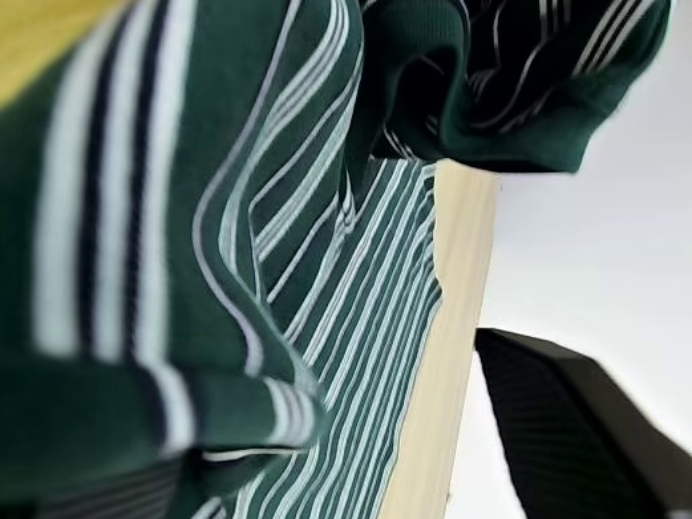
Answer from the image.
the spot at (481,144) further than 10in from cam no
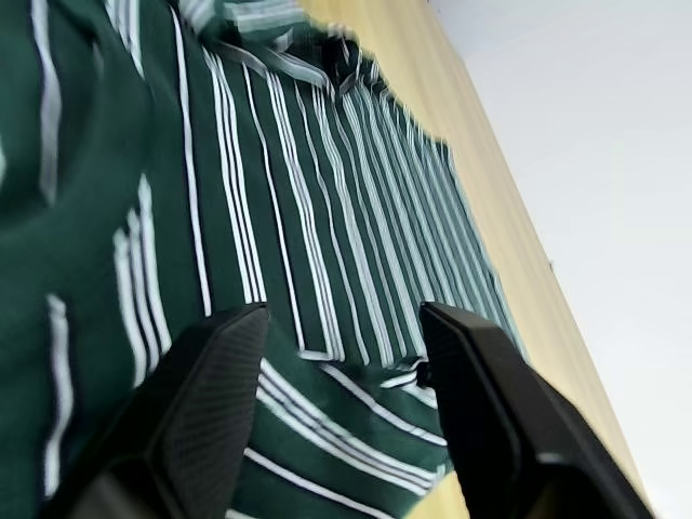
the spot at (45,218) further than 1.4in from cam yes
